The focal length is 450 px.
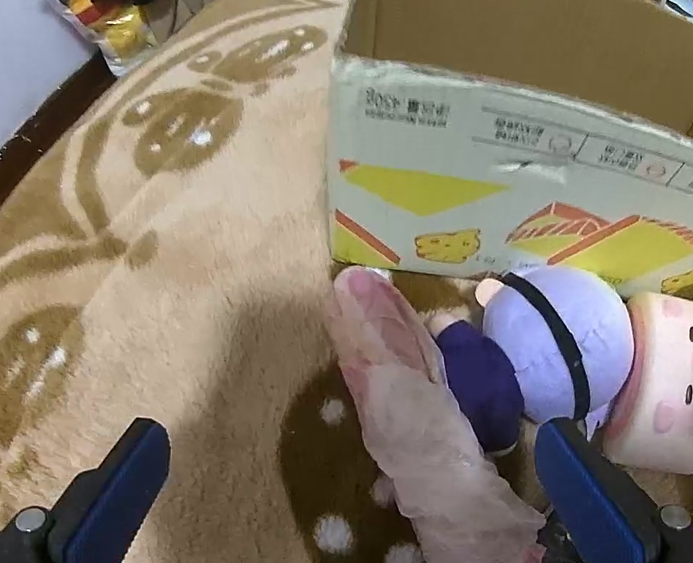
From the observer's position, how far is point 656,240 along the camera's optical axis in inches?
6.28

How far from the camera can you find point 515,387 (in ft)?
0.52

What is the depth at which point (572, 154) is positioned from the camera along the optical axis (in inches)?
5.15

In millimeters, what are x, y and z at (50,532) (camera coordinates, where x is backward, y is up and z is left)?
(-58, -44, 53)

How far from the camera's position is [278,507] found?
16.7 cm

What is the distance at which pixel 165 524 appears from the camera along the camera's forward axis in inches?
6.28

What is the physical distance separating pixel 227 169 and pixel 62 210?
11.9 centimetres

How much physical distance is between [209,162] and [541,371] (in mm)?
211

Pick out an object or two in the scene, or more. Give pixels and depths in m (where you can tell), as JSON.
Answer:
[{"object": "tan rug", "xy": [140, 330], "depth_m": 0.202}, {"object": "clear wrap", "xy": [418, 439]}, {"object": "purple doll", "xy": [550, 352], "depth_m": 0.154}, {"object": "open cardboard box", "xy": [506, 183], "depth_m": 0.150}]

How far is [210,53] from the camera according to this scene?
13.44 inches

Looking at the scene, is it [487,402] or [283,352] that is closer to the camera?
[487,402]

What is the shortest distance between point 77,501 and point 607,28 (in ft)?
1.03

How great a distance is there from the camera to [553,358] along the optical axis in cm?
15.3

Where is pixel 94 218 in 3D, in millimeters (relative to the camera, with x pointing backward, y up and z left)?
(-246, 40, 155)

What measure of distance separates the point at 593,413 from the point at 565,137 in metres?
0.11

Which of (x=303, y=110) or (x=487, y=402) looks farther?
(x=303, y=110)

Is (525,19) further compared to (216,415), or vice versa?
(525,19)

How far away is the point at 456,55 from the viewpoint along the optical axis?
0.25 metres
